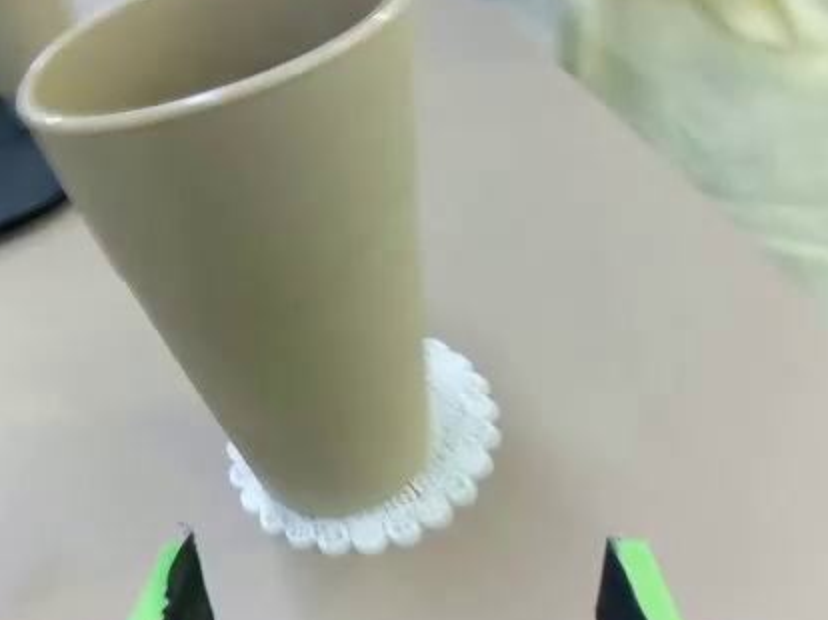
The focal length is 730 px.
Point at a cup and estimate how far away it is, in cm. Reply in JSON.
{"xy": [219, 121], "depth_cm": 11.6}
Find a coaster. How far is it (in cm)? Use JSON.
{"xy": [465, 411], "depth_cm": 25.9}
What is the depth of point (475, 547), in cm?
22.4
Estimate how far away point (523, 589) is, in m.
0.21
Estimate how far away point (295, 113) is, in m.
0.12
